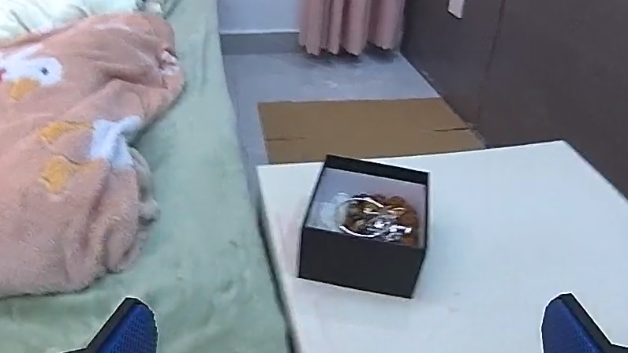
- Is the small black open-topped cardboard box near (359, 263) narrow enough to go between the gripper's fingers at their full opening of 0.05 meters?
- no
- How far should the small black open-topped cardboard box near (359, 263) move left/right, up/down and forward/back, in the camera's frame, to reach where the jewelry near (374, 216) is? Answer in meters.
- 0.015 meters to the right, 0.034 meters up, 0.055 meters forward
